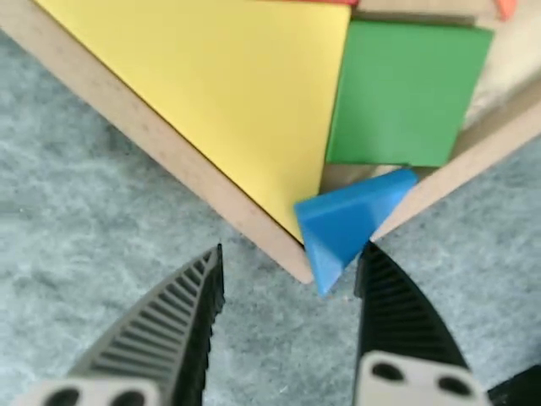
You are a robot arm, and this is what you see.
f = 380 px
**What is the depth value of the small light-blue triangle at (347,223) (millimeters)? Just the number.**
109

**how far away is pixel (265,392) from the camera in this shot
I need it in millimeters. Just the number.**
182

**How far is it from the green square at (406,89) over to pixel (370,98) (millimeters)? Just the number.**
9

**What's the camera's distance to the yellow triangle at (212,85) (millimeters)? Just the number.**
94

**From the small light-blue triangle at (347,223), how far is the yellow triangle at (212,85) (millimeters)? Just the number.**
52

**Tell me which of the green square at (406,89) and pixel (84,209) is more distant from the lens.**
pixel (84,209)

**Depth estimate for pixel (384,156), please. I need it in millimeters. Just the number.**
107

**Tell me the distance from the camera to pixel (478,23). I need it in millimeters. Just the number.**
91

